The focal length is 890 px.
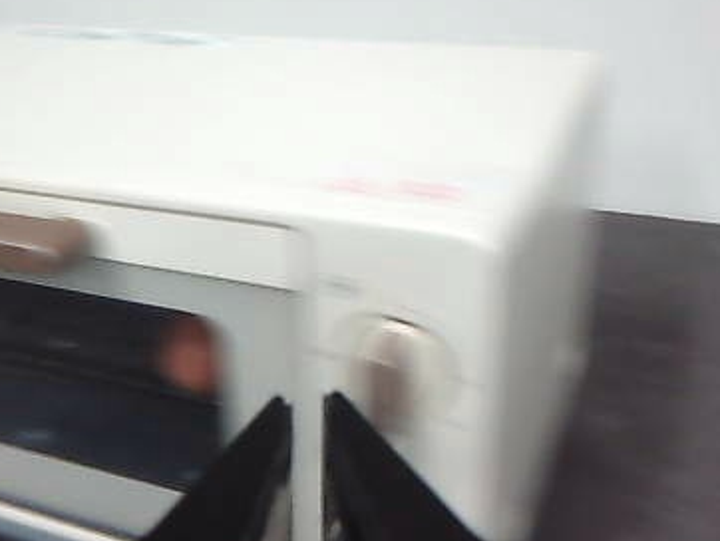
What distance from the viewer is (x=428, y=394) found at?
0.958ft

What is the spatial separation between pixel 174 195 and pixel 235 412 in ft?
0.290

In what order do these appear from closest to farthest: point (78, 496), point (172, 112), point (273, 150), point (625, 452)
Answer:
1. point (273, 150)
2. point (172, 112)
3. point (78, 496)
4. point (625, 452)

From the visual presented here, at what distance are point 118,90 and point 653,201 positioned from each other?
47.7 centimetres

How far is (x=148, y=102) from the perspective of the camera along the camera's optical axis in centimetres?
38.2

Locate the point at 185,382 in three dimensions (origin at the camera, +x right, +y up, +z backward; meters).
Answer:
(-0.072, -0.047, -0.372)

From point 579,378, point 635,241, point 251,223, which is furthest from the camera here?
point 635,241

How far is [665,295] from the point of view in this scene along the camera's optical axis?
24.63 inches

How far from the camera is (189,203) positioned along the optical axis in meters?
0.295

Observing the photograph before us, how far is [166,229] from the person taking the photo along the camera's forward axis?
303 mm

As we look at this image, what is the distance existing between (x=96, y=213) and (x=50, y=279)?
0.043m

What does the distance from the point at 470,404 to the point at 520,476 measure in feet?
0.275

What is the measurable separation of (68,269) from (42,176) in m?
0.037

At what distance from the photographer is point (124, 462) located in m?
0.381

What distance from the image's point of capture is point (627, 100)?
69.7cm

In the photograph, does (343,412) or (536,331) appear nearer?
(343,412)

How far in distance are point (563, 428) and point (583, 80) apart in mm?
206

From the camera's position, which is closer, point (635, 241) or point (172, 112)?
point (172, 112)

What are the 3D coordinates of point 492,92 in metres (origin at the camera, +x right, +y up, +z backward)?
(0.056, 0.075, -0.378)

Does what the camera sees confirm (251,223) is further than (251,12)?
No

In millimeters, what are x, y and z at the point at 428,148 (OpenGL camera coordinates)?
(25, 44, -324)

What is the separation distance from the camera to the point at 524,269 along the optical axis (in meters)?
0.293

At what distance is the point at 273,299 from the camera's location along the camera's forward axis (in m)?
0.301
